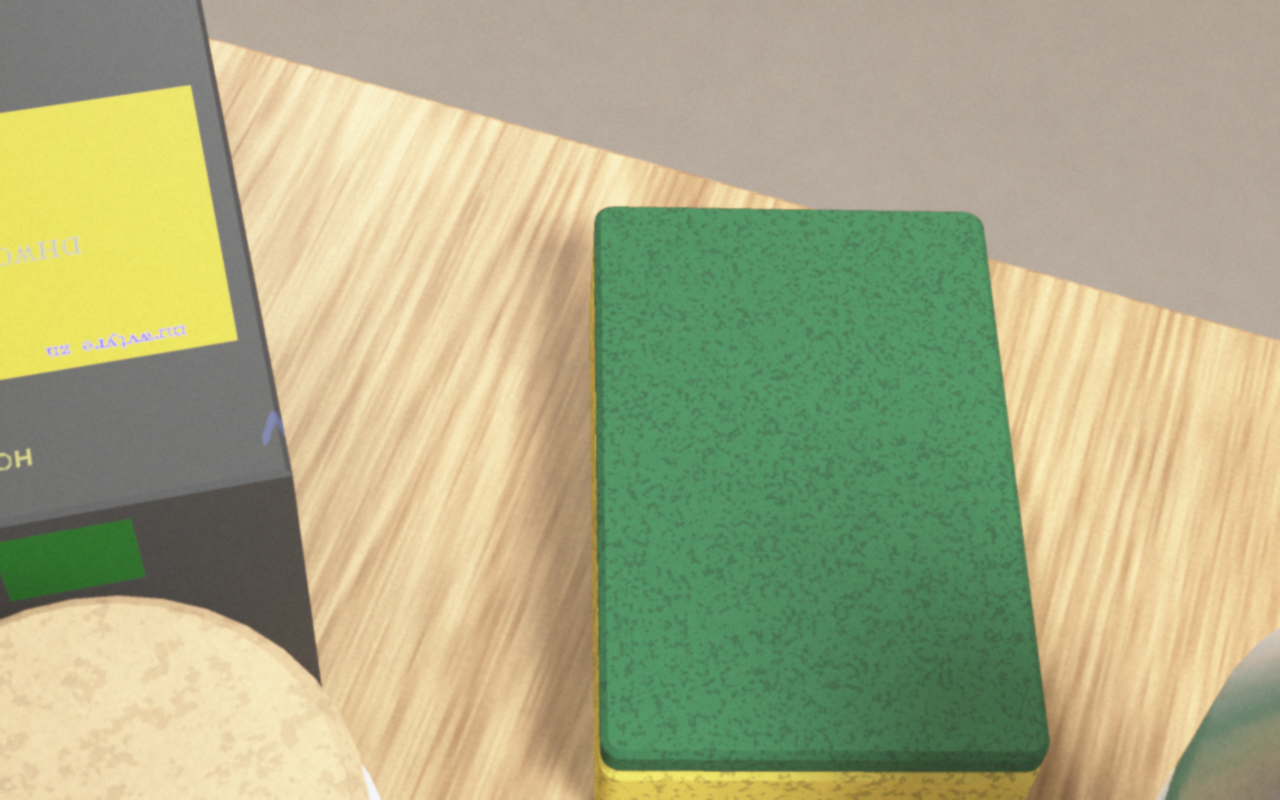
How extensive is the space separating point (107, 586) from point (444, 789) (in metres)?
0.066

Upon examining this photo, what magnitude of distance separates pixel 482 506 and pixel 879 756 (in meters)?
0.084

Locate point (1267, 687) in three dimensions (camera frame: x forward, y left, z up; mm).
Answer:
(237, -64, -29)

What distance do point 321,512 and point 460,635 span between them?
32 mm

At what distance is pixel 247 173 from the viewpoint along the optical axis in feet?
1.355

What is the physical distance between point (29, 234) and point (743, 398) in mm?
110

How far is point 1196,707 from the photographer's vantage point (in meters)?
0.364

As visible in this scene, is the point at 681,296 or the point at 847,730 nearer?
the point at 847,730

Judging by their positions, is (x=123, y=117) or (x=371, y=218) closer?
(x=123, y=117)

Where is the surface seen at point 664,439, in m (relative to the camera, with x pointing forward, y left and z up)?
(0.354, -0.004, -0.006)

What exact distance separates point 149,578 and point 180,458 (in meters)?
0.022

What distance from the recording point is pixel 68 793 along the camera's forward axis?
23.7 cm

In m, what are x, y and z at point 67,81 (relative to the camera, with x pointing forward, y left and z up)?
(0.333, 0.082, 0.046)

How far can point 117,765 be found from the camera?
23.8 centimetres

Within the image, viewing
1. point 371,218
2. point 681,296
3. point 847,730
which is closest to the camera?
point 847,730

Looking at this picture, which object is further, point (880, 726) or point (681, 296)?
point (681, 296)

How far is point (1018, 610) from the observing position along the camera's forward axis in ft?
1.118

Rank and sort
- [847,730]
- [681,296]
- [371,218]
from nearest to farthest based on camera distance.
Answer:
[847,730] → [681,296] → [371,218]

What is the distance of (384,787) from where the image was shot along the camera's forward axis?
35.0cm

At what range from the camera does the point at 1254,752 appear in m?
0.233

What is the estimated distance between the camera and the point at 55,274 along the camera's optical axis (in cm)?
31.4

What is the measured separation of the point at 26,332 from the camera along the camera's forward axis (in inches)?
12.15

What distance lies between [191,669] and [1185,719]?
0.179 metres
